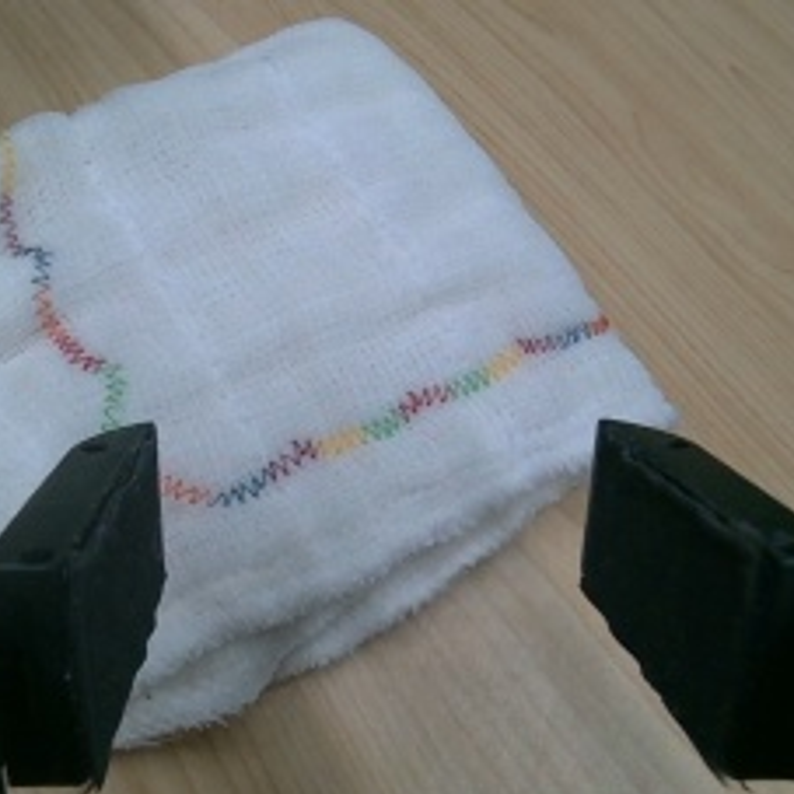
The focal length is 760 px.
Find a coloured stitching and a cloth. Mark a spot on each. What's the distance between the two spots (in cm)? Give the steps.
Coloured stitching: pixel (466, 383), depth ≈ 16.0 cm
Cloth: pixel (236, 257), depth ≈ 16.0 cm
Offset in the image plane ≈ 5.5 cm
Depth offset = 16.0 - 16.0 = 0.0 cm
Distance = √(offset in the image plane² + depth offset²) = √(5.5² + 0.0²) = 5.5 cm
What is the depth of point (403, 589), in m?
0.153
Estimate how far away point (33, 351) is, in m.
0.148
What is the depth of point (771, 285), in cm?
23.1
